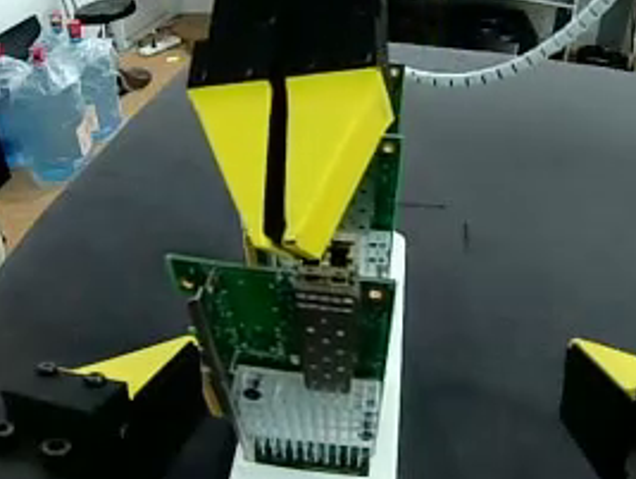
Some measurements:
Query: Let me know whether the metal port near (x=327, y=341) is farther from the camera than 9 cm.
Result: yes
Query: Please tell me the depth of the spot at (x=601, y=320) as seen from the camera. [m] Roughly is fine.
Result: 0.30 m
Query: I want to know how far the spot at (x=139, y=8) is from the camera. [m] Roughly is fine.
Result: 2.76 m
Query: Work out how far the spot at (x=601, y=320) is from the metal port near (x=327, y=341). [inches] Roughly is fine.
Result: 10 in
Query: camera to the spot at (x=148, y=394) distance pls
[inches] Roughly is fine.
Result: 3 in
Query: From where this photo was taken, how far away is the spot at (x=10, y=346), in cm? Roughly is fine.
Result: 29 cm
